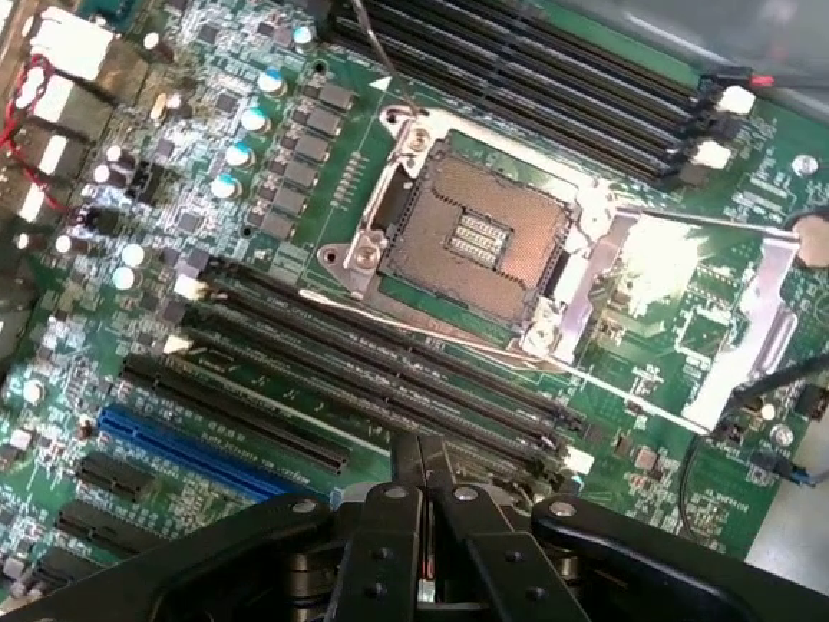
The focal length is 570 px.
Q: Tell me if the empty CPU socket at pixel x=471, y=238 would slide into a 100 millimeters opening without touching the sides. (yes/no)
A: Yes.
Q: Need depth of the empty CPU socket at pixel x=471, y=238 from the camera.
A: Somewhere near 8.2 inches.
